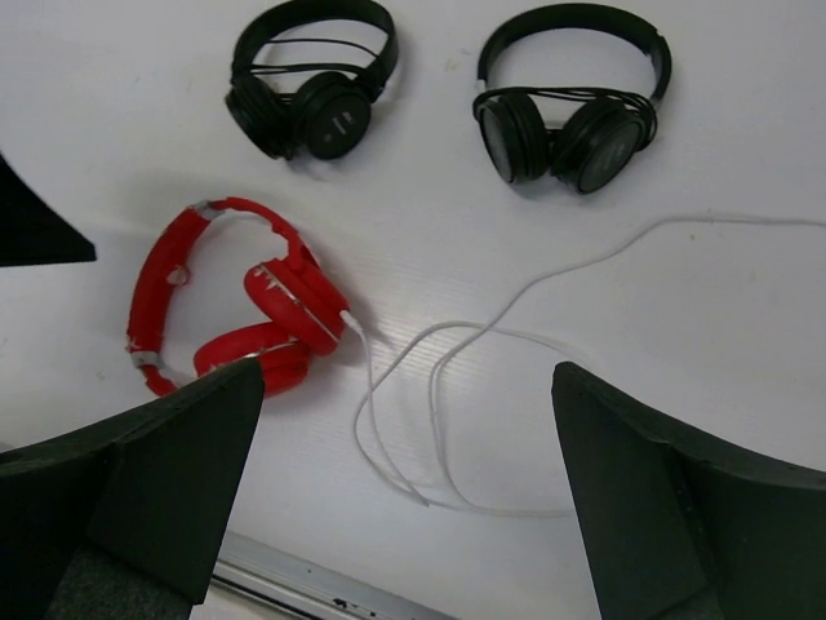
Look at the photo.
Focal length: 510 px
Which of the headband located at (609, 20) or the red earcup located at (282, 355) sits with a smaller gap to the image's upper border?
the headband
Sweeping your gaze from the left side of the picture, which of the headband or the red earcup would you notice earlier?
the red earcup
Would the horizontal pixel coordinate of the centre be smaller than that of the headband?
yes
